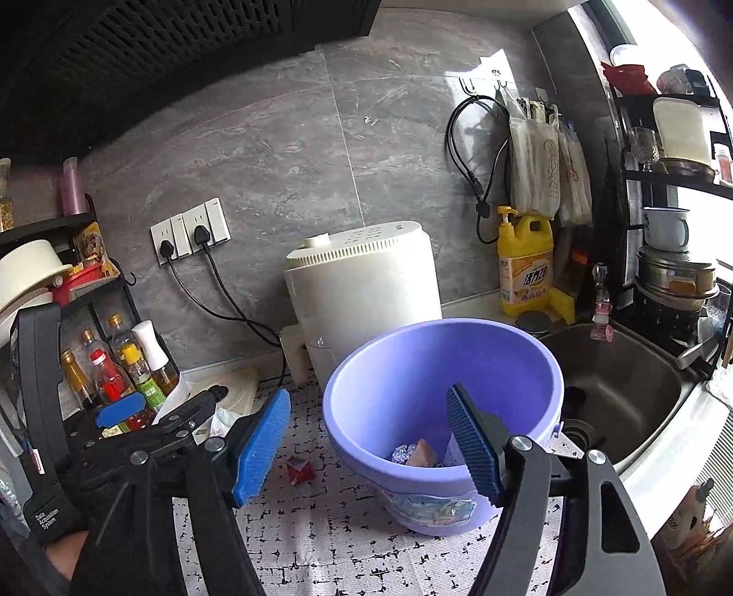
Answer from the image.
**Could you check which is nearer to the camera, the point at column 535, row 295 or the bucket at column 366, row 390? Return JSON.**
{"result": "bucket at column 366, row 390"}

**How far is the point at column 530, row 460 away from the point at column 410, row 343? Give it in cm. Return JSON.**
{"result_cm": 23.7}

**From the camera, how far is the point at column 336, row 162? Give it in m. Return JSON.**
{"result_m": 0.473}

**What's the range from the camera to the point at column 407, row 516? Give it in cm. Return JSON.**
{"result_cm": 19.7}

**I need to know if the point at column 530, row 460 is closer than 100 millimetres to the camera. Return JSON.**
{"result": true}

